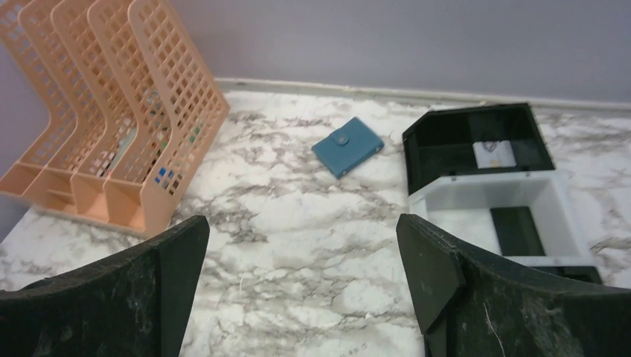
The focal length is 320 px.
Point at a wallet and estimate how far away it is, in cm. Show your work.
Location: (347, 148)
Edges: (323, 163), (371, 130)
Size in pixels = √((371 − 323)² + (163 − 130)²) = 58 px
Real size ≈ 10.3 cm
Distance = focal length × real size ÷ size in pixels = 320 × 10.3 ÷ 58 = 56.8 cm
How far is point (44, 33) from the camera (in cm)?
56.7
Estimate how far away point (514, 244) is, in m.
0.433
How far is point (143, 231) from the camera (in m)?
0.532
